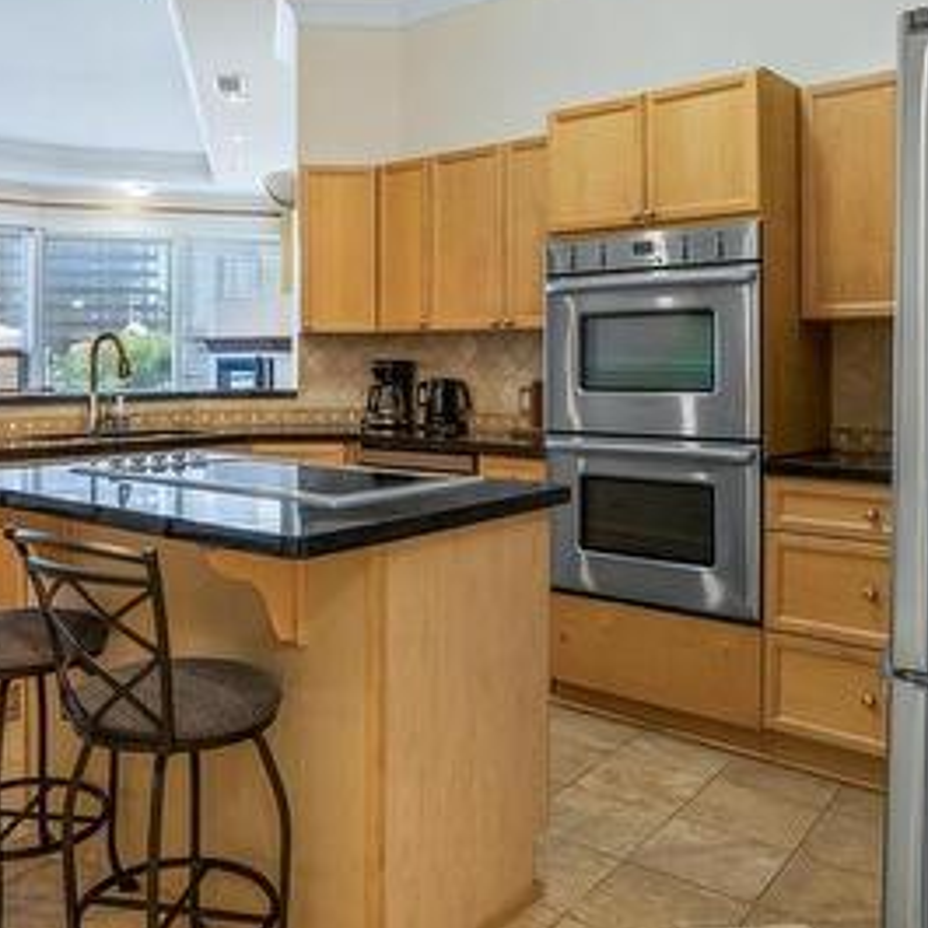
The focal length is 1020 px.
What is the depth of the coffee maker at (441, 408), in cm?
470.7
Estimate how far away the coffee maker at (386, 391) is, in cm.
484.4
